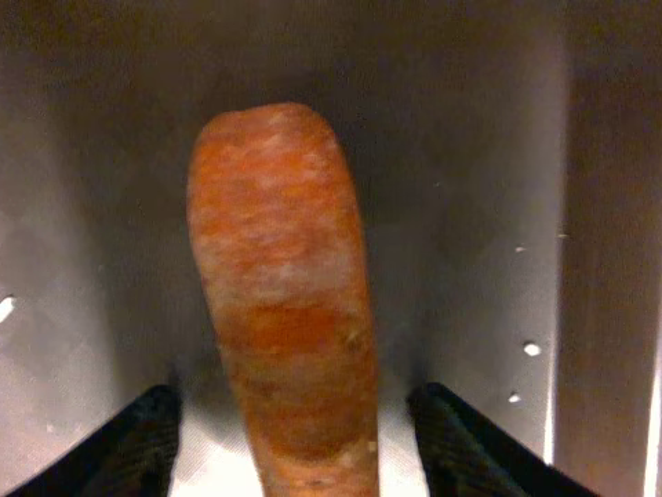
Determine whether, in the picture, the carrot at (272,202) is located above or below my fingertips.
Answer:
above
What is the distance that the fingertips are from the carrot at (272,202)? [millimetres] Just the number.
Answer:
52
